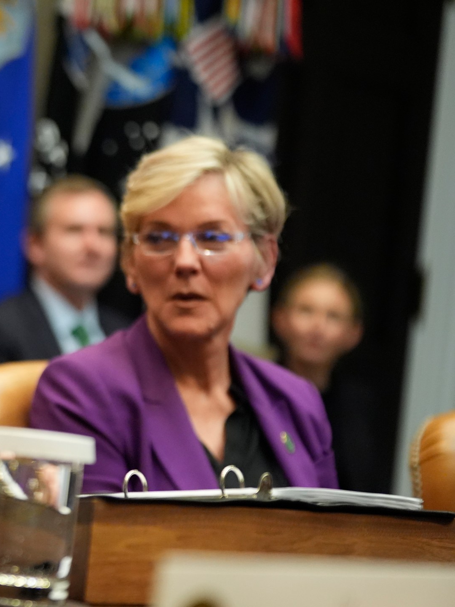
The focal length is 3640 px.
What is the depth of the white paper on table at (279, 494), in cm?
319.2
